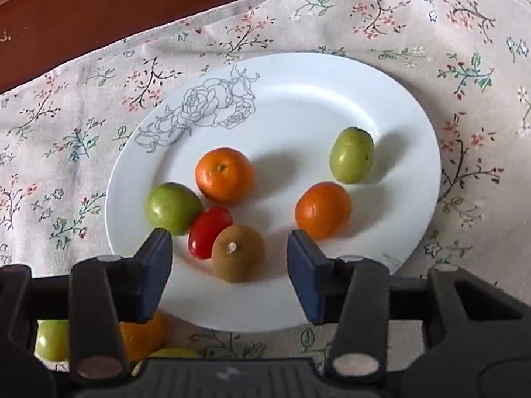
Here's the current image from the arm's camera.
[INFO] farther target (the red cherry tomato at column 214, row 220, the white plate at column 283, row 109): white plate
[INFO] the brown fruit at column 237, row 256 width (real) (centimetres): 2.6
